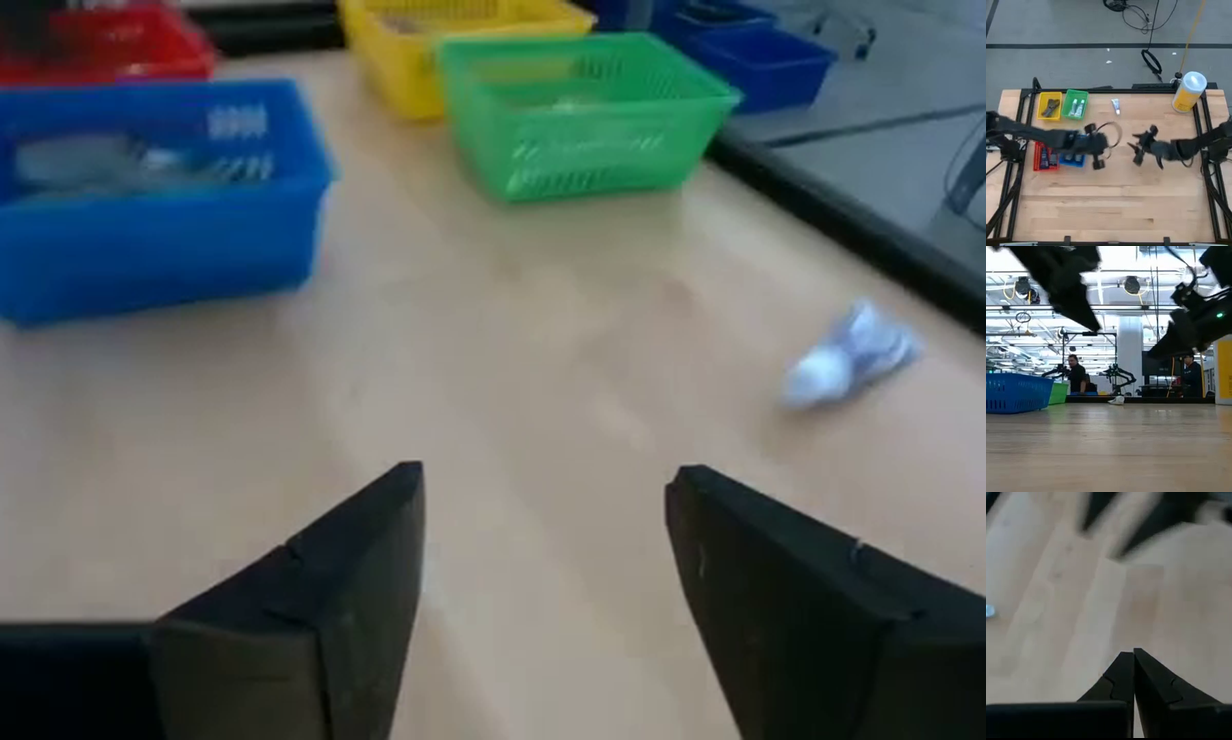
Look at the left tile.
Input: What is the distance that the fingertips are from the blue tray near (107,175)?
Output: 0.27 m in a straight line.
